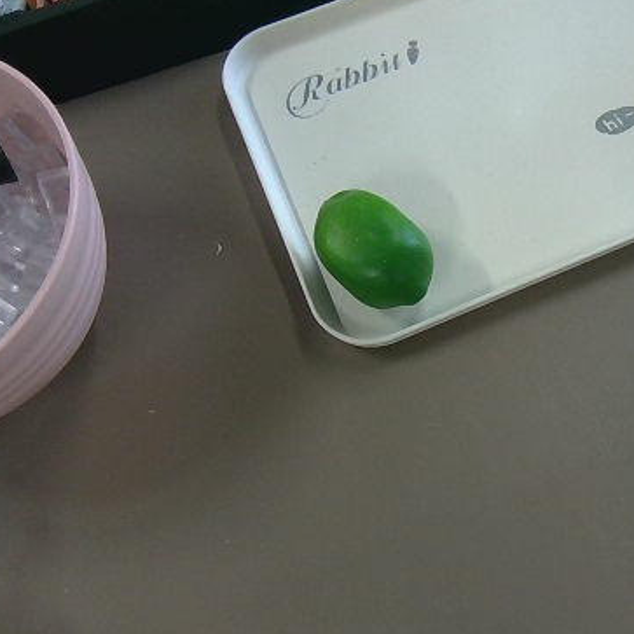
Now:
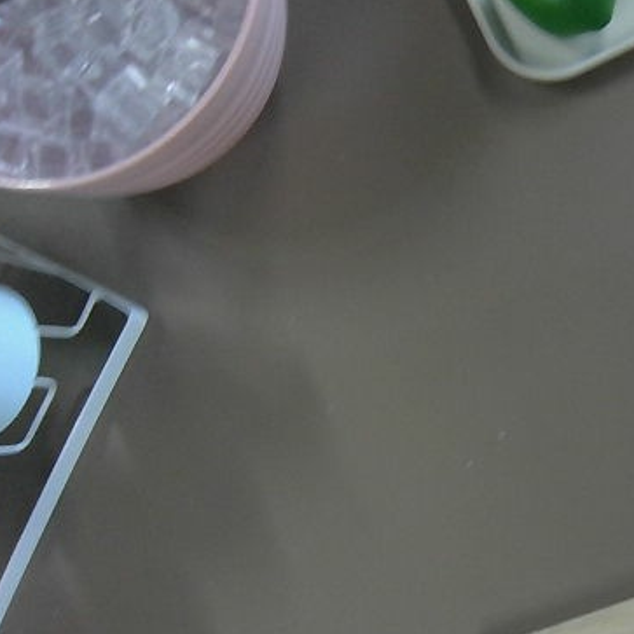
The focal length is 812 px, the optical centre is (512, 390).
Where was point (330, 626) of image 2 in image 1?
out of view
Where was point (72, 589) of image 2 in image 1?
out of view
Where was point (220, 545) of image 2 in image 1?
out of view
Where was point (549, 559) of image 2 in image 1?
out of view
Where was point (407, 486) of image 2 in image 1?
out of view
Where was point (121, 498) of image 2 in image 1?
out of view
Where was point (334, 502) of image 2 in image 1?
out of view
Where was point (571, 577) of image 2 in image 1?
out of view
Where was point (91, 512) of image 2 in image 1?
out of view
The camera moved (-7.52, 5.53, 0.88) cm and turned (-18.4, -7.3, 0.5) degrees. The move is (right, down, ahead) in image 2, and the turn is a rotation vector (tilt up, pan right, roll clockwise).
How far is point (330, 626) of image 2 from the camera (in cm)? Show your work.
In image 1: out of view, so can't triangulate
Depth by eye ≈ 41.4 cm
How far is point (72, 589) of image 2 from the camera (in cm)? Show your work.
In image 1: out of view, so can't triangulate
Depth by eye ≈ 43.8 cm
